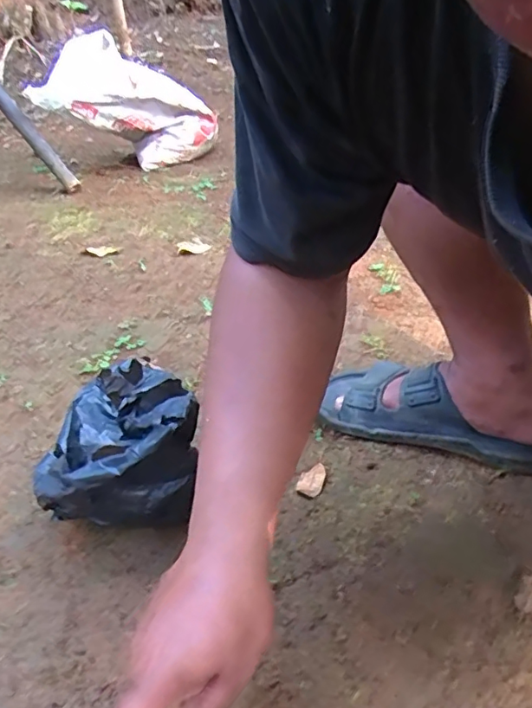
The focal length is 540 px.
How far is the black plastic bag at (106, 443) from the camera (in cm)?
55.5
